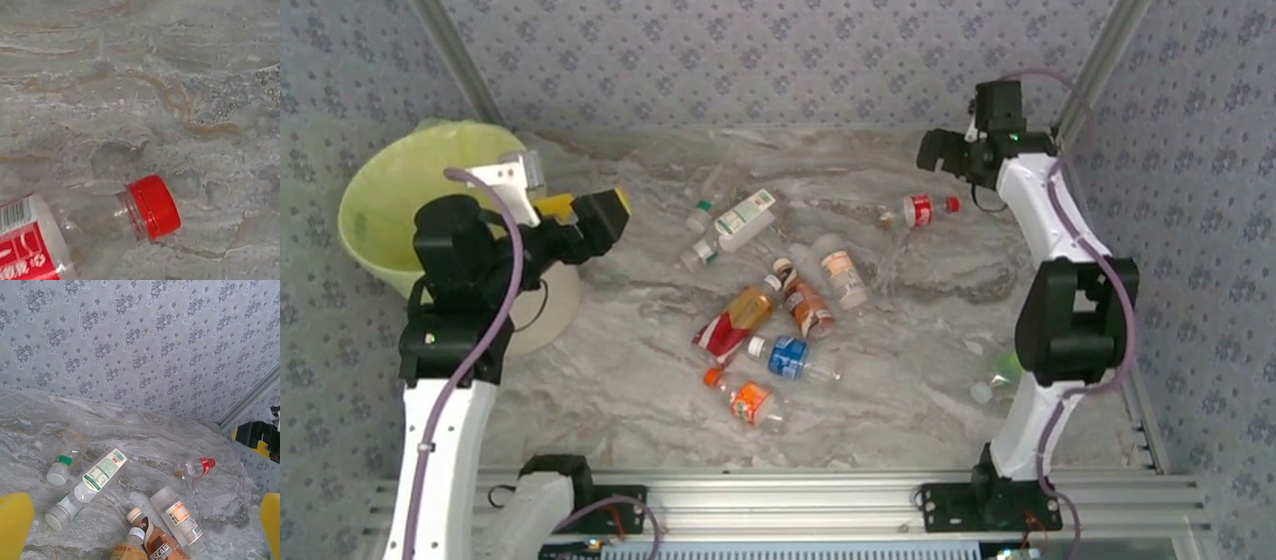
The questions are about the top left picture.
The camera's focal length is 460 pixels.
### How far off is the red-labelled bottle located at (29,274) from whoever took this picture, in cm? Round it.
Looks like 20 cm.

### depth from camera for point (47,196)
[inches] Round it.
Estimated at 11 in.

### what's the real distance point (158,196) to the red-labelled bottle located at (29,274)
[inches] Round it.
About 3 in.

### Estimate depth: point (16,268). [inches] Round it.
Estimated at 8 in.

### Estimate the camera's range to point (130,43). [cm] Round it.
About 29 cm.

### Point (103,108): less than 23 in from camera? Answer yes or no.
yes

